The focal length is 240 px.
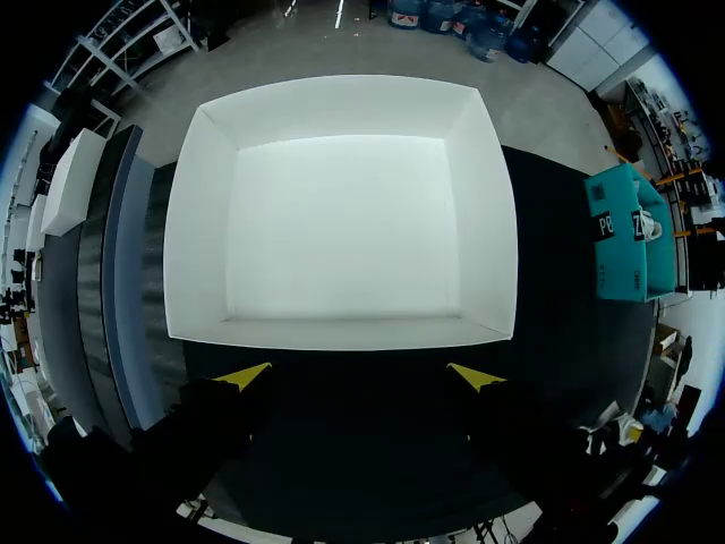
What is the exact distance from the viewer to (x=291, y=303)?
34.7cm

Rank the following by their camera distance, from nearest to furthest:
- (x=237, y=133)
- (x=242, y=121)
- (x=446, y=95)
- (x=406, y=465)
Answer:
1. (x=446, y=95)
2. (x=242, y=121)
3. (x=237, y=133)
4. (x=406, y=465)

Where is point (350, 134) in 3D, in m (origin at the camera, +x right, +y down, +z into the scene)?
(-0.016, -0.237, 0.345)

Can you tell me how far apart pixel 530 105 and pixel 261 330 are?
560mm

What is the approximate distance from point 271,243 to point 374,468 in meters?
0.442

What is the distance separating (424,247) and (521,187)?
0.793ft

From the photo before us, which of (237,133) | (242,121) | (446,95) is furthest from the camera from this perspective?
(237,133)

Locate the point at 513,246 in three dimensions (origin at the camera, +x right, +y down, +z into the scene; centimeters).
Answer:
(15.5, -3.2, 20.6)

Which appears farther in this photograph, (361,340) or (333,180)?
(333,180)

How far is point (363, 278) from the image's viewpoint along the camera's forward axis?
34.8 centimetres

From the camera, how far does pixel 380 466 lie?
13.56 inches

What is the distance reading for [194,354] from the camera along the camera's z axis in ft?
1.132

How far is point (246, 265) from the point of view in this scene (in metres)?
0.346

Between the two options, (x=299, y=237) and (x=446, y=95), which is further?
(x=299, y=237)

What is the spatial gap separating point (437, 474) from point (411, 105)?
0.650 m

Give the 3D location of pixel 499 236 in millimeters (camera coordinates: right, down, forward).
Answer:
(154, -46, 232)

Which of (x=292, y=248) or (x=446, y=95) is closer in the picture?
(x=446, y=95)

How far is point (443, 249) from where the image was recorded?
348mm

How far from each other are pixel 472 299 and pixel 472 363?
0.405 ft

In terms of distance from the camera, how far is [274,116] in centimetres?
27.7

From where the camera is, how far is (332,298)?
34.7 cm

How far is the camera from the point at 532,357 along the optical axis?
349 mm

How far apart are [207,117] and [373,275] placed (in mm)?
350
